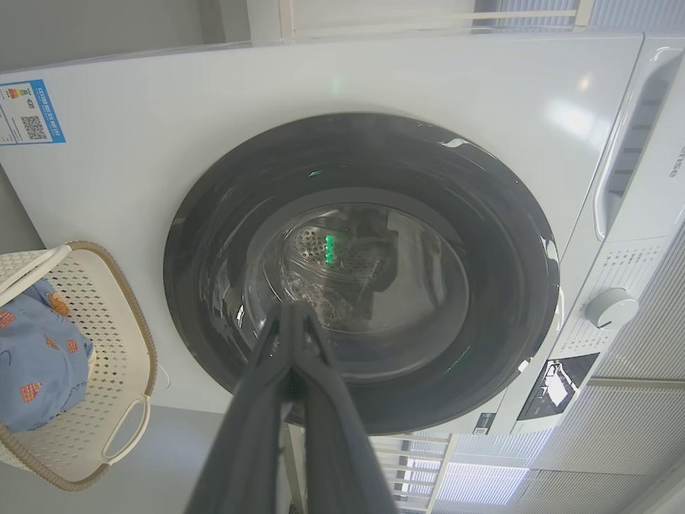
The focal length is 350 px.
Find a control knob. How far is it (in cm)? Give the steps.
Location: (611, 308)
Edges: (595, 325), (627, 292)
Size in the image = √((627 − 595)² + (325 − 292)²) = 46 px
True size ≈ 4.9 cm
Distance from the camera = focal length × true size / size in the image = 350 × 4.9 / 46 = 37.3 cm
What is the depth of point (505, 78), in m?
0.294
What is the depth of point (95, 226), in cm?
44.3
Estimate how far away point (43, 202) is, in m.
0.434
